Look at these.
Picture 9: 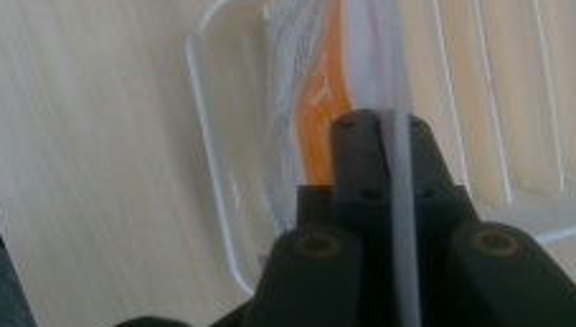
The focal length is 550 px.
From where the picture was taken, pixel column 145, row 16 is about 31 centimetres away.
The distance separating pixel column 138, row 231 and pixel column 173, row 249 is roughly 2 centimetres.
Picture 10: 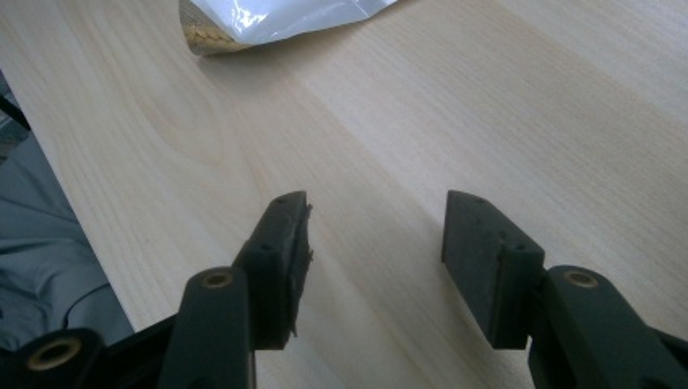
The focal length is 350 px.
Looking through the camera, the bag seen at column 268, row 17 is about 15 centimetres away.
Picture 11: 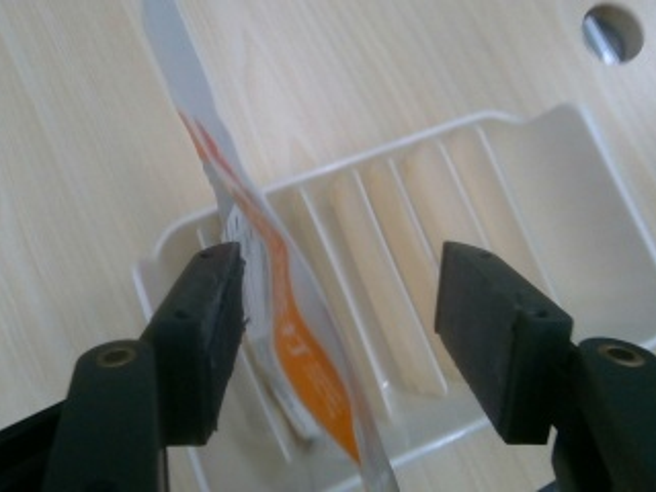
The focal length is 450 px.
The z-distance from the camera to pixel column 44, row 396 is 26 centimetres.
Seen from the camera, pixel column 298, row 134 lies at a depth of 31 centimetres.
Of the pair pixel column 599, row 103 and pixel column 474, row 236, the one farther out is pixel column 599, row 103.
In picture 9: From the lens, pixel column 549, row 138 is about 28 centimetres away.
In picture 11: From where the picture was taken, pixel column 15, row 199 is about 27 centimetres away.
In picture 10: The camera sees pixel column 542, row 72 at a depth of 13 centimetres.
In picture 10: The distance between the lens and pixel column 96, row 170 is 15 centimetres.
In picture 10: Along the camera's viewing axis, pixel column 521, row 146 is 12 centimetres out.
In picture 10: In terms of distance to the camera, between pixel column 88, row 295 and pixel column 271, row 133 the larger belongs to pixel column 88, row 295.
